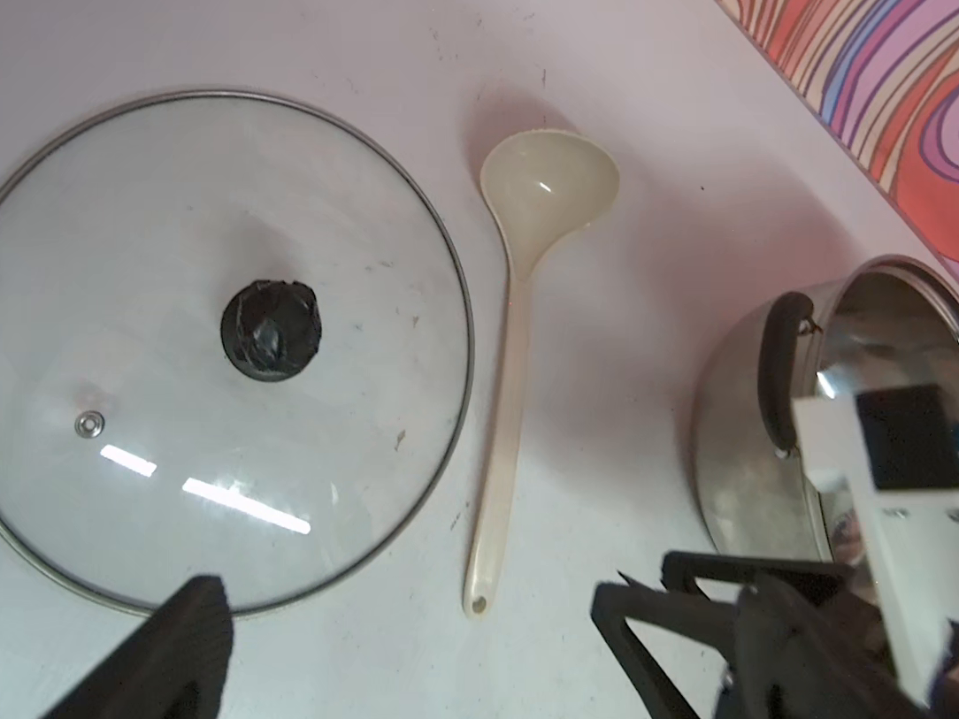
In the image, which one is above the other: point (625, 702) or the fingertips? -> the fingertips
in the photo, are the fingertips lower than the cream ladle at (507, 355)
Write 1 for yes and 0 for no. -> 1
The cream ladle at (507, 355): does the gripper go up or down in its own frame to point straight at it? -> down
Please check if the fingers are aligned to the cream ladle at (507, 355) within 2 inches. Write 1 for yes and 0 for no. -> 0
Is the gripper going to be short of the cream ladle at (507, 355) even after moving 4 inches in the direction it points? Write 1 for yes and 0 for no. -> 1
